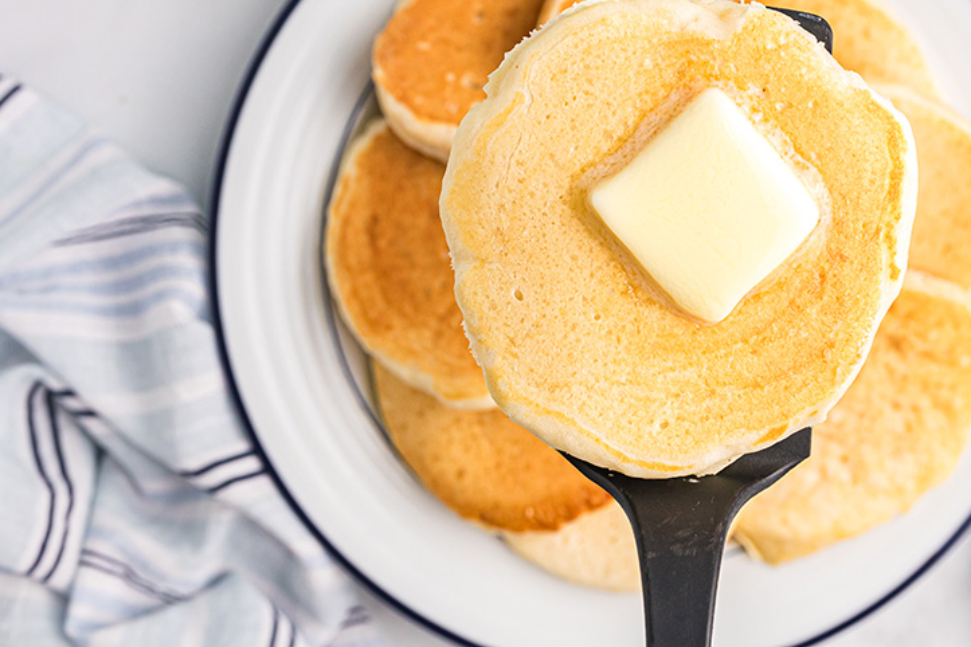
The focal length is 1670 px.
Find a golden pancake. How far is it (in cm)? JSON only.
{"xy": [600, 301], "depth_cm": 36.7}
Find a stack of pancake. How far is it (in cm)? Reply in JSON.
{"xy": [426, 314], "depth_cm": 49.6}
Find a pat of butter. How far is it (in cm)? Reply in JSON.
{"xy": [707, 208], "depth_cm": 35.2}
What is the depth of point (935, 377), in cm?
50.5
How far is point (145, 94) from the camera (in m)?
0.540
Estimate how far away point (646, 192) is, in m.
0.354
